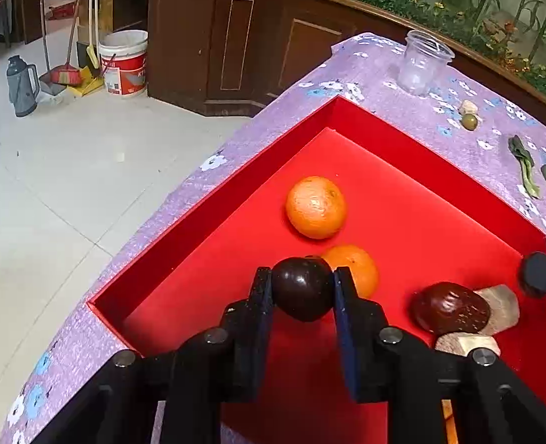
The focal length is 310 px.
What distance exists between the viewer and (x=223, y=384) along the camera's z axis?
0.07m

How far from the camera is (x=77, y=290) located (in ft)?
2.84

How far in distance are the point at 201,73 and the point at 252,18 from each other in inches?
14.29

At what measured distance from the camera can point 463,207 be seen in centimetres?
22.8

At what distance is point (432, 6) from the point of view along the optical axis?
0.92 m

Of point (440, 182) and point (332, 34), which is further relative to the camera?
point (332, 34)

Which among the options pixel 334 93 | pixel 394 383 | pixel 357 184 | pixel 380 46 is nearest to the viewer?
pixel 394 383

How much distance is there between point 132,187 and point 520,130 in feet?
4.21

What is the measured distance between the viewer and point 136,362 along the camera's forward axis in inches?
2.82

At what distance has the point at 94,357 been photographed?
0.12m

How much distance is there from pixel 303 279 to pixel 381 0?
52.46 inches

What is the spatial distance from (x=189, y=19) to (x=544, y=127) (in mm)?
1415

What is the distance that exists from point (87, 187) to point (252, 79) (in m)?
0.94

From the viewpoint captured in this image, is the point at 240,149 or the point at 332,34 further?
the point at 332,34

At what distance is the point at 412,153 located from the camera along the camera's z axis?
0.750 feet

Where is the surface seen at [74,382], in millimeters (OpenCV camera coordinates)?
(-98, 79, 111)

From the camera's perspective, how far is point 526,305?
0.17 metres

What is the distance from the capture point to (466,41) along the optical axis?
0.93 metres

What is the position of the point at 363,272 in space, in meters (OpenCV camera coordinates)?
(0.044, 0.025, 0.146)

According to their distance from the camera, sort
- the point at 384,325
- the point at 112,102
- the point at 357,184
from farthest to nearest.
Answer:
the point at 112,102 → the point at 357,184 → the point at 384,325

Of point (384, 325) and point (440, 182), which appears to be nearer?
point (384, 325)

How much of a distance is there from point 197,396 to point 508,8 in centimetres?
151.2

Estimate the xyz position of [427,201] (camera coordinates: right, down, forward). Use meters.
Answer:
(0.126, -0.015, 0.229)
